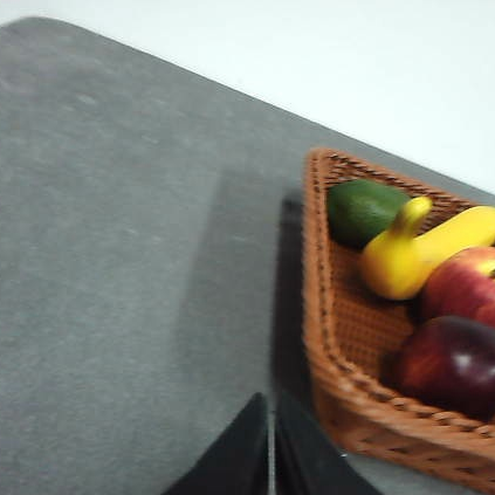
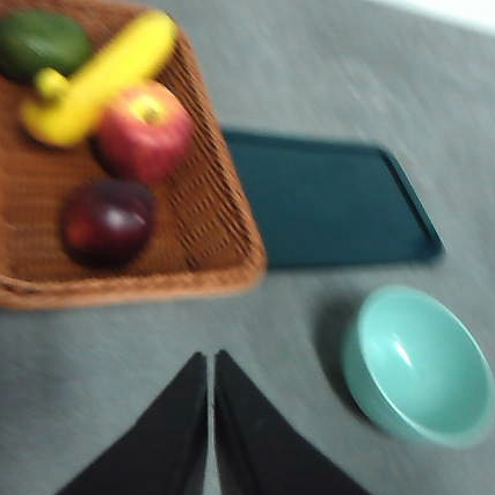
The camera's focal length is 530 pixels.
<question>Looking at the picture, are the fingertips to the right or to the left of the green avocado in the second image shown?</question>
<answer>right</answer>
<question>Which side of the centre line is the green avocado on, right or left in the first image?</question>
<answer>right</answer>
